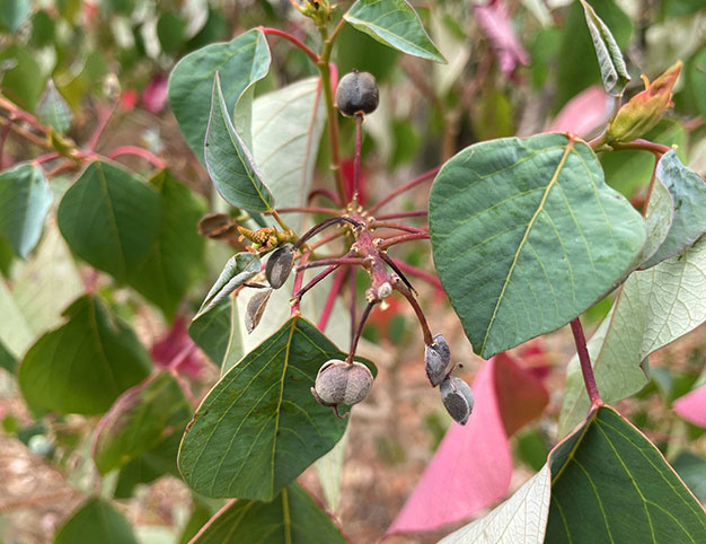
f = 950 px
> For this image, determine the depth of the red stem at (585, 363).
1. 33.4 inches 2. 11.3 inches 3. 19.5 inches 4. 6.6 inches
4.
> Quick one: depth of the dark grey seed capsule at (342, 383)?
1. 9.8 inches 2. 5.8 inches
2.
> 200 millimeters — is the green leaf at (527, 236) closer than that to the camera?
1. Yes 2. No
1.
